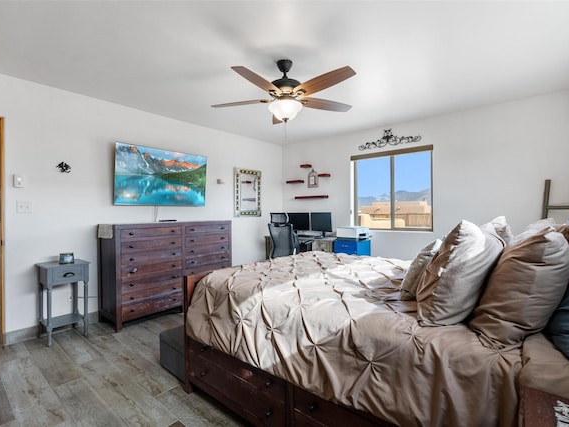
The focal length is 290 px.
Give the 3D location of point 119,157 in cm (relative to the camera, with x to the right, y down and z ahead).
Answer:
(-195, -66, 340)

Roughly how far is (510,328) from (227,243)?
138 inches

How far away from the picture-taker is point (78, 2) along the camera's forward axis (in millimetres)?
1804

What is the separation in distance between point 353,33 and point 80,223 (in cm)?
328

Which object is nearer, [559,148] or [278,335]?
[278,335]

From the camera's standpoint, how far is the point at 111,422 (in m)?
1.70

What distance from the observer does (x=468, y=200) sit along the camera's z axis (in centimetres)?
394

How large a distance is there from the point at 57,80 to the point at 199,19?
6.05 ft

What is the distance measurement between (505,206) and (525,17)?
2.29m

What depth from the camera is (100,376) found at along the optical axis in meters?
2.16

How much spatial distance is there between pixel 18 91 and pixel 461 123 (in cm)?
503

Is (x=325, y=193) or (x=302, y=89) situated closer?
(x=302, y=89)

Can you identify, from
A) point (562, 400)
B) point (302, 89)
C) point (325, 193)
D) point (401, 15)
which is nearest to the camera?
point (562, 400)

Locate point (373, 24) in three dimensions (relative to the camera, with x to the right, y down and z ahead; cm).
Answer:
(62, -133, 211)

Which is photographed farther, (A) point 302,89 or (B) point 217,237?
(B) point 217,237

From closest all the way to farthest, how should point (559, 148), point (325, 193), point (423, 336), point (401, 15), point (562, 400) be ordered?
point (562, 400) → point (423, 336) → point (401, 15) → point (559, 148) → point (325, 193)

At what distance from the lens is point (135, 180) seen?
11.7 feet

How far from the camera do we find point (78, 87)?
9.78 feet

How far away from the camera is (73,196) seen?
10.3 feet

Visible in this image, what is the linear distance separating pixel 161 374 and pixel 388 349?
184 cm

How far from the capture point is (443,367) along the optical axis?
3.33ft

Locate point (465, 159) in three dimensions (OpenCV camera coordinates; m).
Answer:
(2.35, -0.70, 3.94)

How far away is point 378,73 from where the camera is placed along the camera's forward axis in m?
2.83
